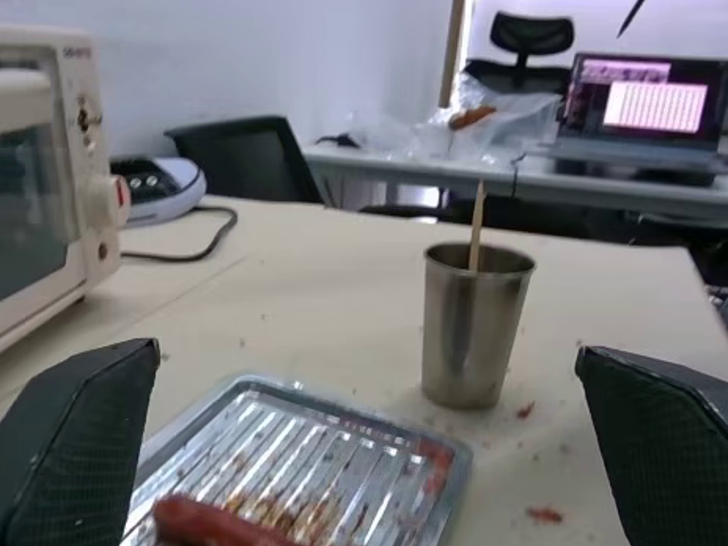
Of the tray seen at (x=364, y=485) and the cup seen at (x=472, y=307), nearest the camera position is the tray.
